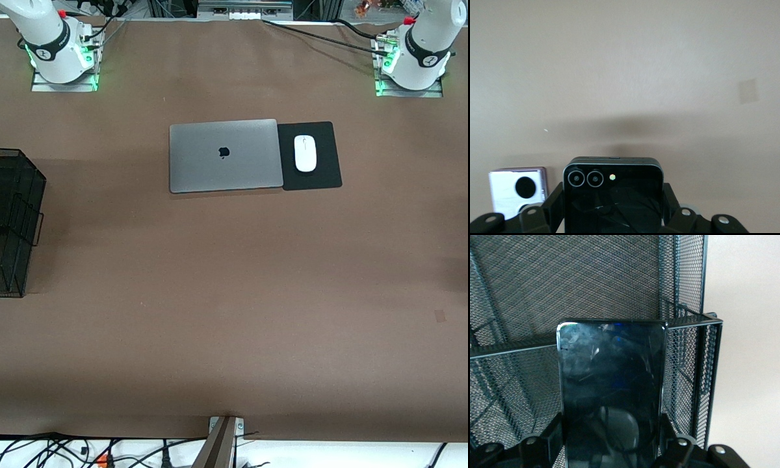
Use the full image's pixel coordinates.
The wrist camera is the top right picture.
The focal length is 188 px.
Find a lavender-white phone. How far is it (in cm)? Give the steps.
Position in the image: (519, 191)
Edges: (491, 195), (547, 189)
Span in the image = sqrt((547 - 491)**2 + (195 - 189)**2) = 56 px
Real span ~ 7.9 cm
Depth = focal length * real span / span in the image = 188 * 7.9 / 56 = 26.5 cm
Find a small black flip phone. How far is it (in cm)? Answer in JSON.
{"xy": [613, 194], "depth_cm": 13.1}
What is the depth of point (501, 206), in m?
0.266
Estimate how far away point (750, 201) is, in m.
0.256
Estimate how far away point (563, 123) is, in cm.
26.3
